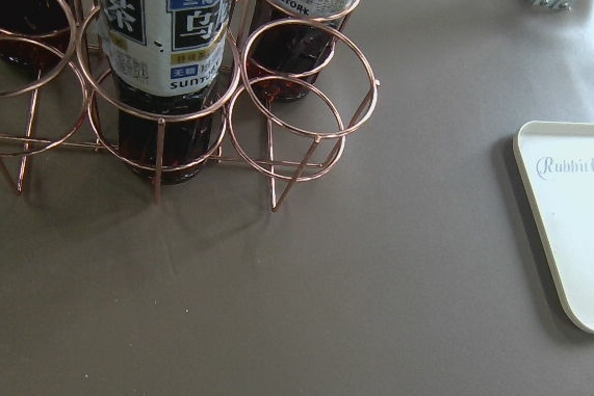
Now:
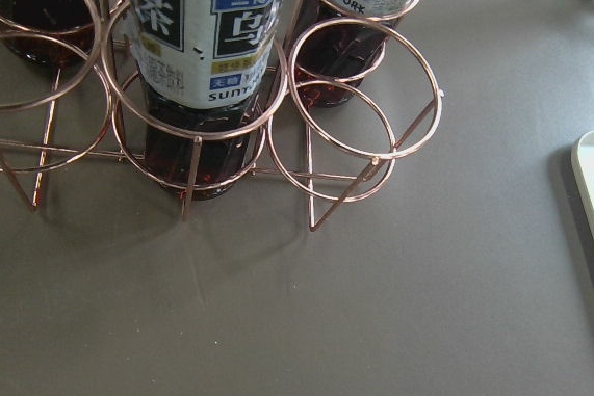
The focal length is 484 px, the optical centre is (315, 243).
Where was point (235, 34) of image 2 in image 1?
[189, 30]
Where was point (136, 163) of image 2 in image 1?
[111, 149]
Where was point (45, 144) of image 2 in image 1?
[28, 136]
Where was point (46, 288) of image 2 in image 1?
[31, 264]
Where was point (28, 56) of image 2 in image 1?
[11, 59]
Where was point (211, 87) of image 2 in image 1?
[172, 77]
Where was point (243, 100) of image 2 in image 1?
[202, 89]
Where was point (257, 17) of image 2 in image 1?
[206, 15]
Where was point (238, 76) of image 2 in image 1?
[195, 67]
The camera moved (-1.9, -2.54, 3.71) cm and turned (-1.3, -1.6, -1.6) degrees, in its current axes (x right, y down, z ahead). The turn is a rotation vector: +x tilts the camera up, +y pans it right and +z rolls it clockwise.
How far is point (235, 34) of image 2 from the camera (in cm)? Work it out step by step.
In image 1: (189, 30)
Lens distortion: small
Without the rotation = (189, 30) rotated by (1.3, 1.6, 1.6) degrees = (208, 15)
Parallax in x = 208 - 235 = -27 px
Pixels from centre = 208 - 315 = -107 px
Depth = (focal length * move right - pixels from centre * move ahead) / parallax = (484 * (-1.9) - (-107) * 3.71) / (-27) = (-919.6 - (-396.97)) / (-27) = -522.63 / (-27) = 19.4 cm
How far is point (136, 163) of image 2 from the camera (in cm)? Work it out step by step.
In image 1: (111, 149)
Lens distortion: small
Without the rotation = (111, 149) rotated by (1.3, 1.6, 1.6) degrees = (129, 133)
Parallax in y = 133 - 163 = -30 px
Pixels from centre = 133 - 243 = -110 px
Depth = (focal length * move down - pixels from centre * move ahead) / parallax = (484 * (-2.54) - (-110) * 3.71) / (-30) = (-1229.36 - (-408.1)) / (-30) = -821.26 / (-30) = 27.4 cm
